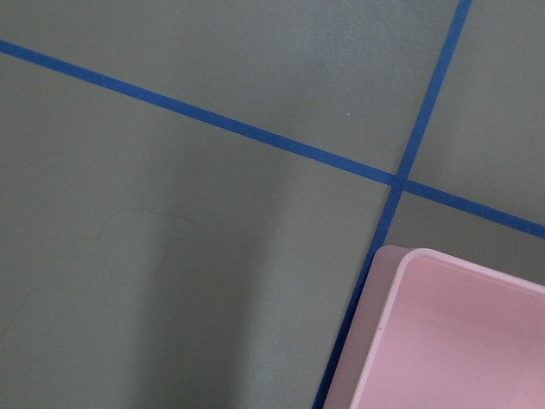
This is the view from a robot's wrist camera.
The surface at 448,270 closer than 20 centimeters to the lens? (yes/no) no
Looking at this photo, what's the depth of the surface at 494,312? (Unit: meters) ~0.334 meters
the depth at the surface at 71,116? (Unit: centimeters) ~35.0 centimeters
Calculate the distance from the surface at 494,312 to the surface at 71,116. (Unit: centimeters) ~40.0 centimeters
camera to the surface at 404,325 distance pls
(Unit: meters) ~0.338 meters
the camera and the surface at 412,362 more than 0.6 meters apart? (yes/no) no
